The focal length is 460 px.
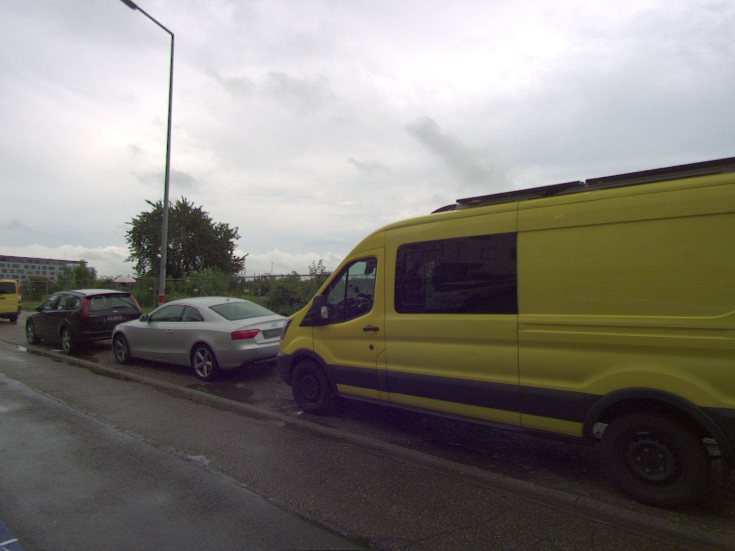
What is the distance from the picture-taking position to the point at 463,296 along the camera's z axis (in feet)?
15.1

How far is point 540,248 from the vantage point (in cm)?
407

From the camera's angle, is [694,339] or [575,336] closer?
[694,339]

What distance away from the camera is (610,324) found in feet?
12.2

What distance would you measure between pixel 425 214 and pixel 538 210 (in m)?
1.15

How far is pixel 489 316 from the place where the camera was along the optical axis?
4346 millimetres

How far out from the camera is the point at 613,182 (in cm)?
383

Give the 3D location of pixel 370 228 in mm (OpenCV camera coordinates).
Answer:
(20, -519, 5271)

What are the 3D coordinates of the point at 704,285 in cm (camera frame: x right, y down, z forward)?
(236, 7, 341)

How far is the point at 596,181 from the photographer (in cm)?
399

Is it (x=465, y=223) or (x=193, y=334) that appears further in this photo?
(x=193, y=334)

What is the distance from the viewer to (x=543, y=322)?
405cm

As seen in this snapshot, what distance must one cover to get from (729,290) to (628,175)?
3.62 ft

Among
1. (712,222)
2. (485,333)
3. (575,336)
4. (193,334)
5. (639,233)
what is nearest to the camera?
(712,222)

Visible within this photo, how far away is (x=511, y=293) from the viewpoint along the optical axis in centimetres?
425

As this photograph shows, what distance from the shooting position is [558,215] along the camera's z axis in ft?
13.1

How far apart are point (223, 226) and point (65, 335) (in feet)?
149

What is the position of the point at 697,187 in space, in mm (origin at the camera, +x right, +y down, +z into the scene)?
(2349, -615, 3462)

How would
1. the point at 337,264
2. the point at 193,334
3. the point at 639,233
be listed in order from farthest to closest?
the point at 193,334 → the point at 337,264 → the point at 639,233

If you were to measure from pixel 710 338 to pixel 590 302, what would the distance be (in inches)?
30.5

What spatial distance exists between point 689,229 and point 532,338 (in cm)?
138

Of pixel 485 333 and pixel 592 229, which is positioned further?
pixel 485 333

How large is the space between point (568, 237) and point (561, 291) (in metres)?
0.44
